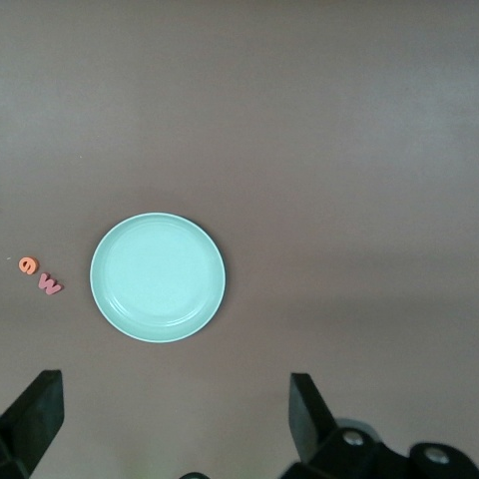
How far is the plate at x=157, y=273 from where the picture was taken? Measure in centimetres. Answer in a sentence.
I'd say 58.6 centimeters.
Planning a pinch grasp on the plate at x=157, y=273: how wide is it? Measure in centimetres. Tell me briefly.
Approximately 19.8 centimeters.
